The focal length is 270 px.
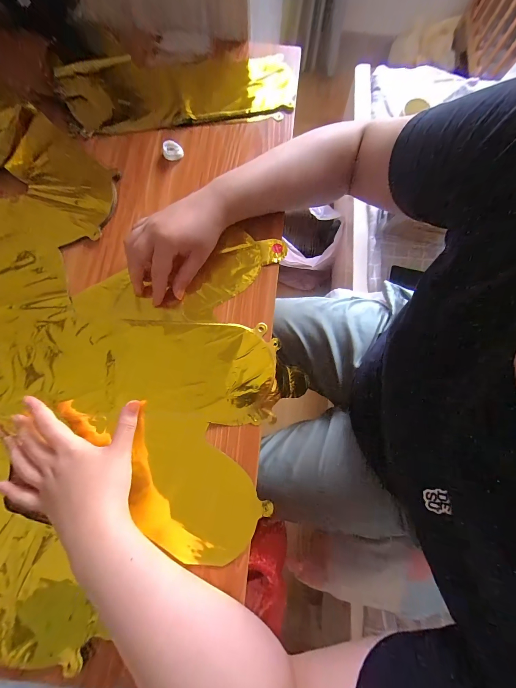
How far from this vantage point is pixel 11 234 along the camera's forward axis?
1.193ft

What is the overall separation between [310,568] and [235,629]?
0.330 metres

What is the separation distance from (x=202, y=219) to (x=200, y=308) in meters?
0.106

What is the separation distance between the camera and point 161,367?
0.366 m

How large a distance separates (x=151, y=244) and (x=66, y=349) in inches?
6.64

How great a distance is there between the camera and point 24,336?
0.339m

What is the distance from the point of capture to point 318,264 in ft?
3.329

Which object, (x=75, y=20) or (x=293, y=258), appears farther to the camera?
(x=293, y=258)

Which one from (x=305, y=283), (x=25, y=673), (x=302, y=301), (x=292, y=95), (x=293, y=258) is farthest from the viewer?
(x=305, y=283)

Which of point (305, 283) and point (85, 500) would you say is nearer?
point (85, 500)

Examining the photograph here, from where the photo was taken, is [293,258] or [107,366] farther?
[293,258]

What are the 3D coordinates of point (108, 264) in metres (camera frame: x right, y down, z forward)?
(-0.204, -0.109, 0.371)

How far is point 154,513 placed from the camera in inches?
12.07

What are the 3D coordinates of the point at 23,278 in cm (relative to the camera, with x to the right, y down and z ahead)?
(-31.2, -8.7, 36.1)

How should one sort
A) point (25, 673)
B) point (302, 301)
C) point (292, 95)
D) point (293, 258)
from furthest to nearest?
1. point (293, 258)
2. point (302, 301)
3. point (292, 95)
4. point (25, 673)

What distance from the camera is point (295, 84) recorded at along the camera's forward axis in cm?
44.4

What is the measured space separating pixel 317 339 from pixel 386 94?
89.9 cm

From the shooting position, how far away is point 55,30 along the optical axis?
47.1 centimetres

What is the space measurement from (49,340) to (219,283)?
223 millimetres

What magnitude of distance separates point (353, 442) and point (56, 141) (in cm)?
67.3

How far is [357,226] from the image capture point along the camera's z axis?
0.566 m

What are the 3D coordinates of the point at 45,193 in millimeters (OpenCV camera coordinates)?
(-303, -214, 386)

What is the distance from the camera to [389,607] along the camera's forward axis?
0.492 m
